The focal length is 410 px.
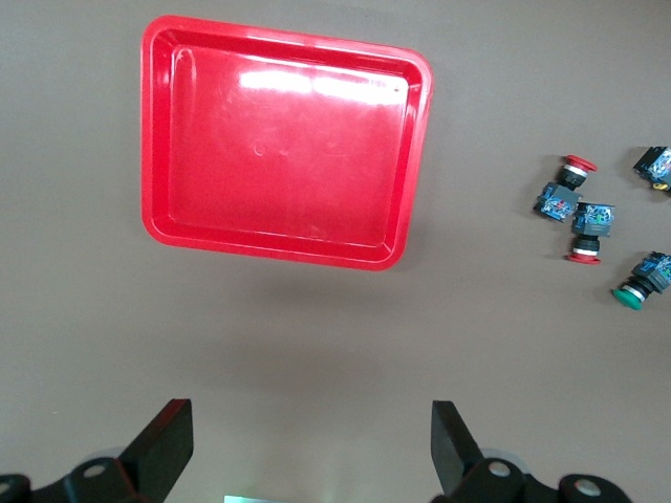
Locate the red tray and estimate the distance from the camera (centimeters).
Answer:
(157, 136), 48.7 centimeters

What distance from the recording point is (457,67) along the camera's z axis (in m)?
0.48

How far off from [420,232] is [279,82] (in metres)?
0.26

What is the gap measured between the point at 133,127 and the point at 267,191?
182mm

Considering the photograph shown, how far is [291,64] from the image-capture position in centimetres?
48.1

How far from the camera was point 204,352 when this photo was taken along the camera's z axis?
58.6 centimetres

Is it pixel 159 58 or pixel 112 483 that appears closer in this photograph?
pixel 112 483

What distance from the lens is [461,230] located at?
21.23 inches

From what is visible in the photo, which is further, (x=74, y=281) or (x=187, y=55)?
(x=74, y=281)

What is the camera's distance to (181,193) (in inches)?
20.57

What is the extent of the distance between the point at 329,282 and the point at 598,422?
47.3 centimetres

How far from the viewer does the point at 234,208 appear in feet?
1.73

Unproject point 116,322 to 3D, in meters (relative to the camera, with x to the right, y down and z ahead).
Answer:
(-0.315, 0.094, 0.572)

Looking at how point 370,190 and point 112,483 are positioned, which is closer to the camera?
point 112,483

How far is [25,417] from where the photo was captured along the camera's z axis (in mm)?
616

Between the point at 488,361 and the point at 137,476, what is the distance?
56.0 centimetres

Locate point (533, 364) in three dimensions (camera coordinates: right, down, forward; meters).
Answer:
(0.286, 0.159, 0.593)

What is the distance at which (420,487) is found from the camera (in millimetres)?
654
